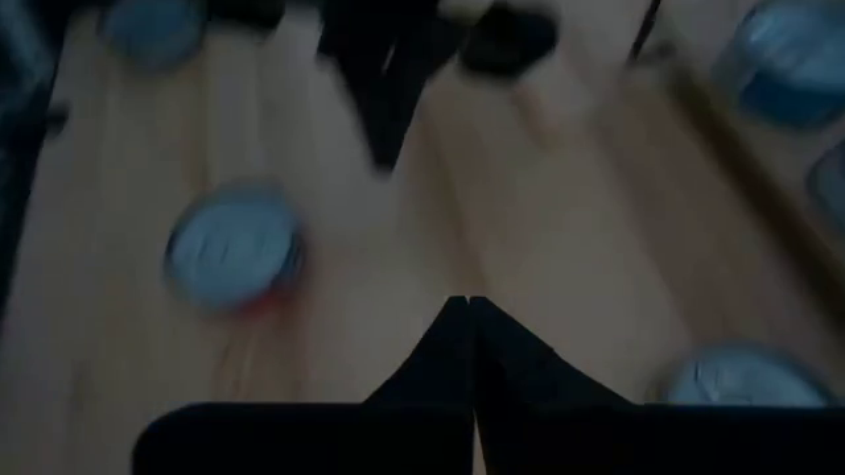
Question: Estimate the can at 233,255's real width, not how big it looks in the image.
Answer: Somewhere near 8.3 centimeters.

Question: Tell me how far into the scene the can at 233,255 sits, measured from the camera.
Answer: 27.6 centimeters or so.

